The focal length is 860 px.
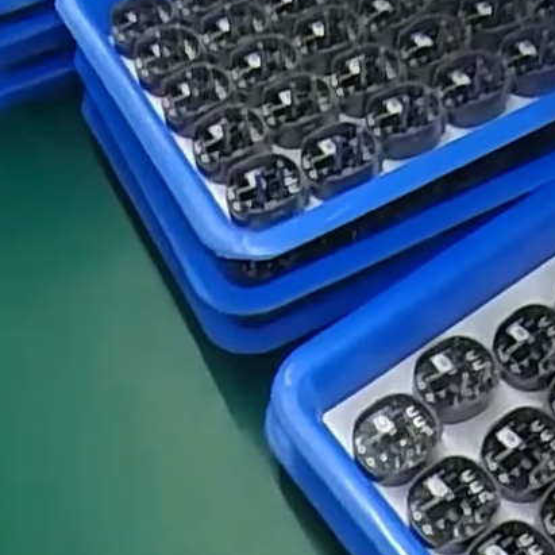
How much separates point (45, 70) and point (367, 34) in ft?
0.535

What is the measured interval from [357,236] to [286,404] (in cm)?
6.7

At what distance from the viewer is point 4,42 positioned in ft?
1.262

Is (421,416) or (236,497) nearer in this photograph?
(421,416)

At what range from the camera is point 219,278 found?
301 millimetres

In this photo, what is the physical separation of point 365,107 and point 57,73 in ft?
0.557

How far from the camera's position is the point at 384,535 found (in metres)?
0.257

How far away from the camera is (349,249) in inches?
11.88

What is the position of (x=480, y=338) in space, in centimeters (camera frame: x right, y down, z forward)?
(6.9, 2.1, 29.2)

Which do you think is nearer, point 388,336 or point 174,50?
point 388,336

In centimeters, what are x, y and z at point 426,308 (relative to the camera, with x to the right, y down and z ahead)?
(5.2, 1.1, 29.7)

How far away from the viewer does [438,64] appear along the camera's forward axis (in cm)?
32.1

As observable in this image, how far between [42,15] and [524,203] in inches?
8.72

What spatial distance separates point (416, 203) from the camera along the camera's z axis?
307 mm

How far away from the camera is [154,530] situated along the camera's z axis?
13.06 inches

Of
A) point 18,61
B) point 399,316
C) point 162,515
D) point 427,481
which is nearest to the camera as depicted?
point 427,481

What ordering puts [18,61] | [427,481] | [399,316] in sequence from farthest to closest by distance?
[18,61] → [399,316] → [427,481]

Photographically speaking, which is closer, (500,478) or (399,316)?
(500,478)

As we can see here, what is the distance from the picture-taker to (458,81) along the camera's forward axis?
1.042 feet

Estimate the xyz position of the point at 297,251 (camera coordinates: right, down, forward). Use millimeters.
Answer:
(7, -9, 305)

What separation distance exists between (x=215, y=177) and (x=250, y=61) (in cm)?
5.3

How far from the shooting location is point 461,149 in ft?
0.941

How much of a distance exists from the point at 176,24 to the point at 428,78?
10.5 cm
